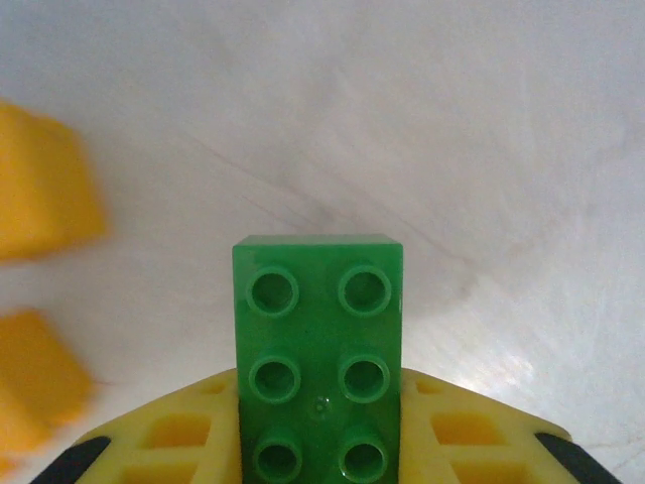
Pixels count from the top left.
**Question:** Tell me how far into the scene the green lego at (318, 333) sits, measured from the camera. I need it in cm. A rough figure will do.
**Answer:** 7 cm.

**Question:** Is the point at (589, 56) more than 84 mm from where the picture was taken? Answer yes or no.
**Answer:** Yes.

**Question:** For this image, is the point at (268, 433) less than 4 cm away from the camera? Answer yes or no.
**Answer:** No.

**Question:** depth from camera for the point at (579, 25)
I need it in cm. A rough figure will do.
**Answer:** 13 cm.

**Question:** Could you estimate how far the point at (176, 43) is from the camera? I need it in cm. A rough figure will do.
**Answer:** 14 cm.

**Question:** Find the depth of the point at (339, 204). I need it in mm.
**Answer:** 136 mm.

